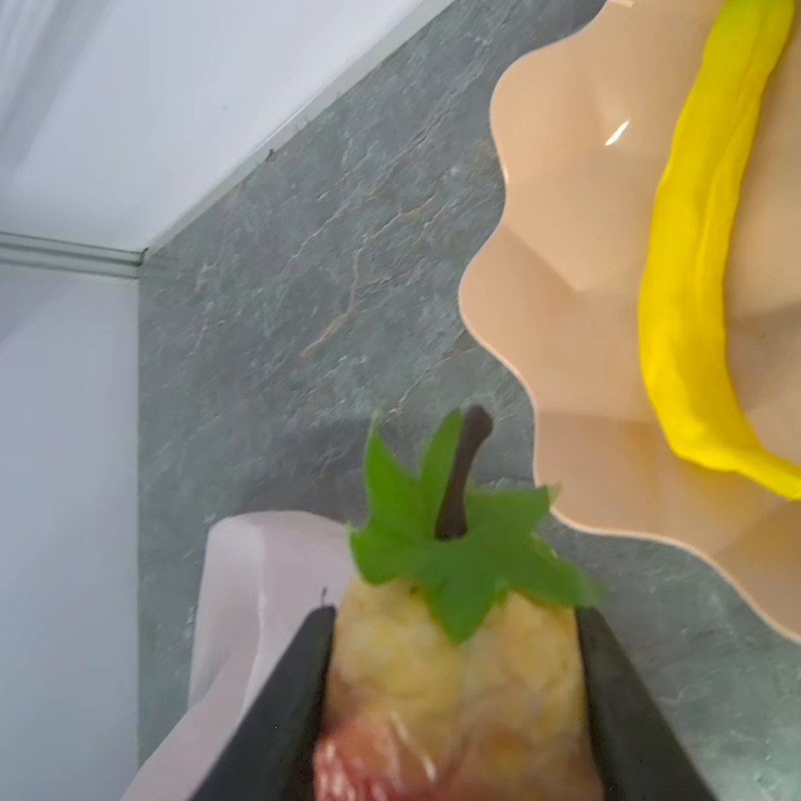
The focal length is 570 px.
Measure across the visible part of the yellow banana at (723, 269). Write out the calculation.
Actual size ~ 16.1 cm
Opposite edges: (716, 19), (729, 472)
Apparent size = sqrt((729 - 716)**2 + (472 - 19)**2) = 453 px
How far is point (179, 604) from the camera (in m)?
0.616
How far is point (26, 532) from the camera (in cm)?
68.6
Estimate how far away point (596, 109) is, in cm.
27.2
